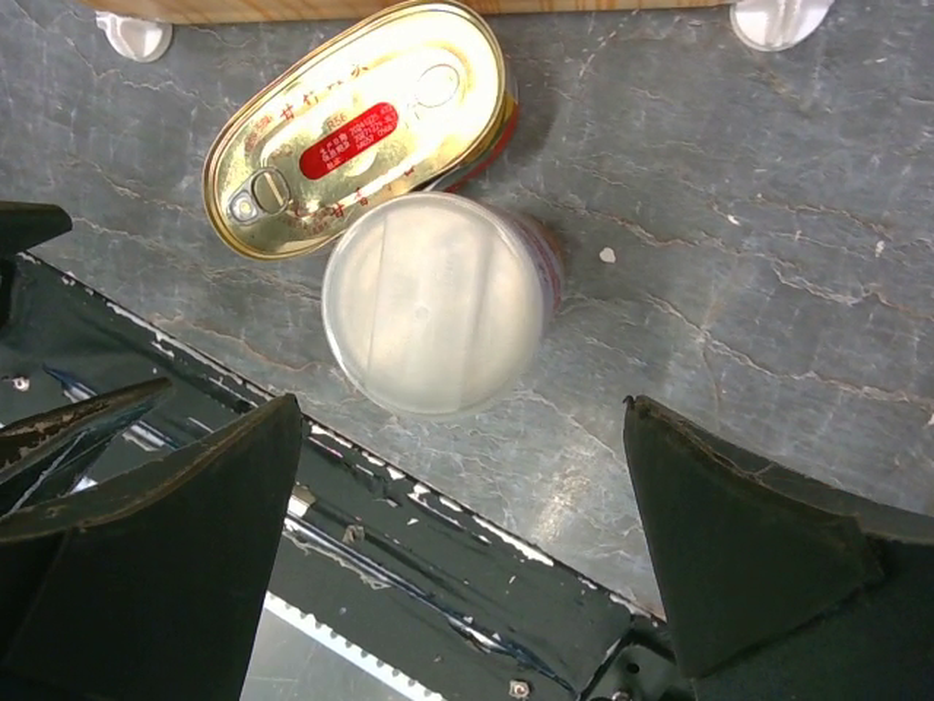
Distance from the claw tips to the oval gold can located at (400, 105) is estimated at 14.7cm.
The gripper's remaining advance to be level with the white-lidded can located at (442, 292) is 3.1cm.
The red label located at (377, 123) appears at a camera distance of 23.7cm.
